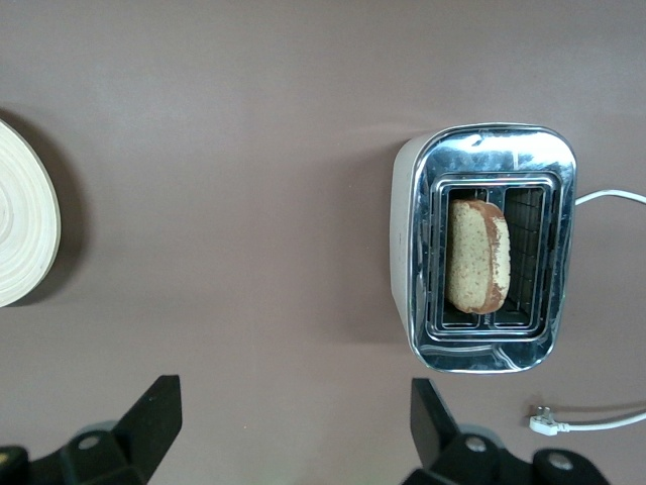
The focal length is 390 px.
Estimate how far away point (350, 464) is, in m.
0.639
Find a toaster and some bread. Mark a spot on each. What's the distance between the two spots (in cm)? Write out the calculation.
Toaster: at (517, 167), depth ≈ 34.9 cm
Bread: at (476, 285), depth ≈ 34.8 cm
Offset in the image plane ≈ 11.2 cm
Depth offset = 34.9 - 34.8 = 0.1 cm
Distance = √(offset in the image plane² + depth offset²) = √(11.2² + 0.1²) = 11.2 cm
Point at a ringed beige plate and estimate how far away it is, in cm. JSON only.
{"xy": [30, 216], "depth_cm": 51.4}
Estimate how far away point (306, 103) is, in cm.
51.7
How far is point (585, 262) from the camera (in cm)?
54.6
